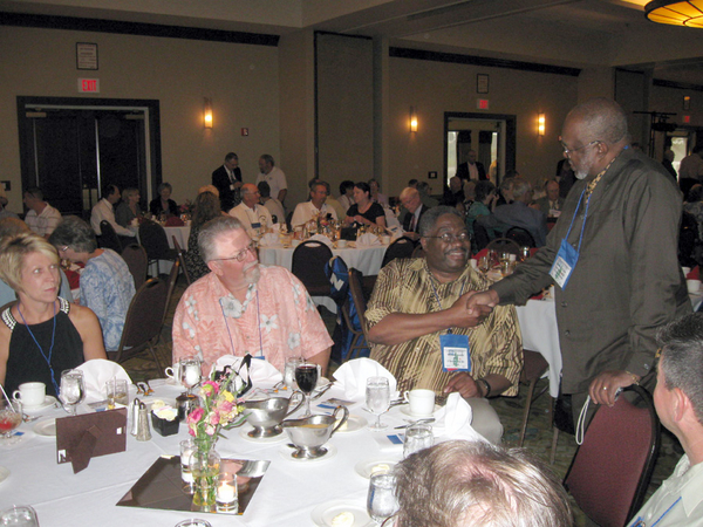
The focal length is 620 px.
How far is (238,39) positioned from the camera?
1127 cm

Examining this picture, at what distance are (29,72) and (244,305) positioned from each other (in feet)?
29.3

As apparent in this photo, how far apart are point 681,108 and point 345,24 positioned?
46.4ft

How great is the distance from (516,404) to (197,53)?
357 inches

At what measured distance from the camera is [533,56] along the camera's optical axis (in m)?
14.1

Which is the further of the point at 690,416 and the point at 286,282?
the point at 286,282

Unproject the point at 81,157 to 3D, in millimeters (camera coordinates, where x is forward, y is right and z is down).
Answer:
(10602, -4643, -1823)

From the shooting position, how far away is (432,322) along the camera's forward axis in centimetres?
260

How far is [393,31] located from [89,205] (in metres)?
6.23

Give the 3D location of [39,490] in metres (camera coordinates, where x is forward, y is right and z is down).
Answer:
(1.54, -0.78, 0.57)

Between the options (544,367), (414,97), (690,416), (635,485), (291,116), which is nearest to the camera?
(690,416)

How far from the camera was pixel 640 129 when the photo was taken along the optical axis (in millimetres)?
16094

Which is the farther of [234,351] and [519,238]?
[519,238]

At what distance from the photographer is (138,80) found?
10531mm

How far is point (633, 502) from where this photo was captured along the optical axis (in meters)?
1.64

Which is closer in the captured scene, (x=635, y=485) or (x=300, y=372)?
(x=635, y=485)

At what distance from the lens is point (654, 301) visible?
2191 mm

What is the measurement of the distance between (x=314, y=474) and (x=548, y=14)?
43.5ft

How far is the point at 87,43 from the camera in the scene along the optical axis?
10016 mm

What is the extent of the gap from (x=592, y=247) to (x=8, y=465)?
210 centimetres

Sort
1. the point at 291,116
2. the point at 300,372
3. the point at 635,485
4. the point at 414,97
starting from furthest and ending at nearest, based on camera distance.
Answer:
the point at 414,97, the point at 291,116, the point at 300,372, the point at 635,485

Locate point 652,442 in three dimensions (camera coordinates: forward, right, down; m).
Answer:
(1.63, 0.80, 0.47)

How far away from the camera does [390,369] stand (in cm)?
279
